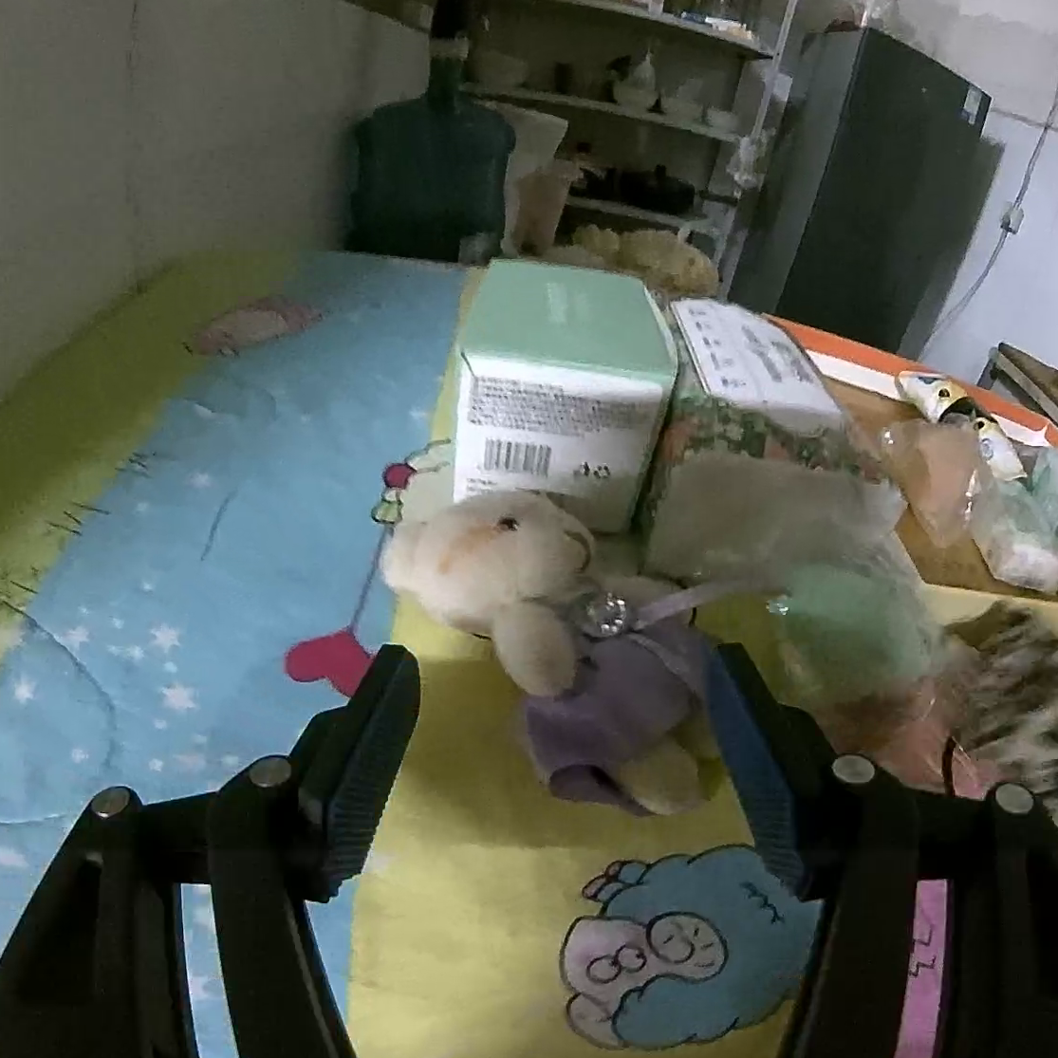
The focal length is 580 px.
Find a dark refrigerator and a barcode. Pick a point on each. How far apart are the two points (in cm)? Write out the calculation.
Dark refrigerator: pixel (875, 189), depth ≈ 154.1 cm
Barcode: pixel (501, 454), depth ≈ 18.5 cm
Difference across the image ≈ 147.4 cm
Depth difference = 154.1 − 18.5 = 135.6 cm
Straight-line distance = √(difference across the image² + depth difference²) = √(147.4² + 135.6²) = 200.3 cm
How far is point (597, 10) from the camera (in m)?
1.363
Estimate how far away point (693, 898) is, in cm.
11.8
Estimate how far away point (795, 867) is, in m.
0.064
